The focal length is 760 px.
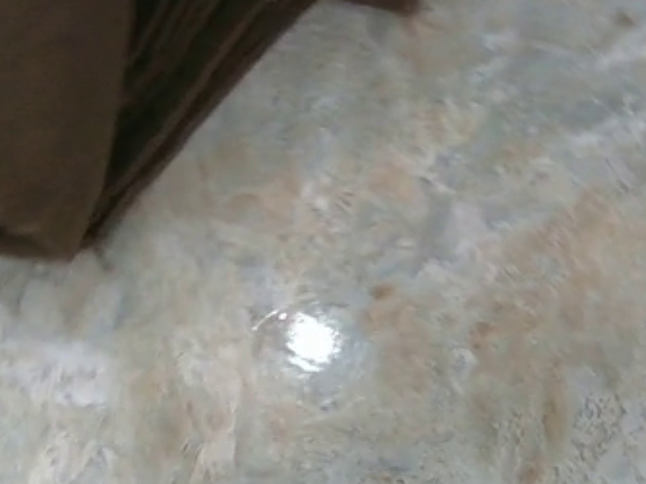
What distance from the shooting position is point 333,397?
179mm

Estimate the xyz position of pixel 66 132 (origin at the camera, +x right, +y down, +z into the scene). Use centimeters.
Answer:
(-5.6, -2.4, 17.1)

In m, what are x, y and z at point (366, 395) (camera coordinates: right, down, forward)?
(0.010, 0.036, 0.177)

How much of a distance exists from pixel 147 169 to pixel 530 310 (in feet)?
0.37

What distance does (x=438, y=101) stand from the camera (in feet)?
0.66

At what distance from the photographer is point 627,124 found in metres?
0.18

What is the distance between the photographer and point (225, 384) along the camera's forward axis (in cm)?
18.7

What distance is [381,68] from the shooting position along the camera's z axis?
211mm

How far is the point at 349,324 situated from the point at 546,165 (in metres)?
0.06

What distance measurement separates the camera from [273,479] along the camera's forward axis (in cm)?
17.5

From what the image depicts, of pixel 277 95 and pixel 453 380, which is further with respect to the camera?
pixel 277 95

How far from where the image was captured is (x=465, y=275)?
7.15 inches

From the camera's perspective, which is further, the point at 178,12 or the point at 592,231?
the point at 178,12

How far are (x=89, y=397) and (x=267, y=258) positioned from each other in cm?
5.9

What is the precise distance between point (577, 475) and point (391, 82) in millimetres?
112

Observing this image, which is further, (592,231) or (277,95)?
(277,95)

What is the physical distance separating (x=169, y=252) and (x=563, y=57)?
0.379ft

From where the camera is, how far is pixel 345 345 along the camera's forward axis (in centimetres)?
18.3

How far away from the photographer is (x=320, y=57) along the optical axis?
0.22 meters

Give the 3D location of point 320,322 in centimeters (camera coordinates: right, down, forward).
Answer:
(-0.1, 2.0, 18.7)

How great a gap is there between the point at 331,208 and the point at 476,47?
58 mm
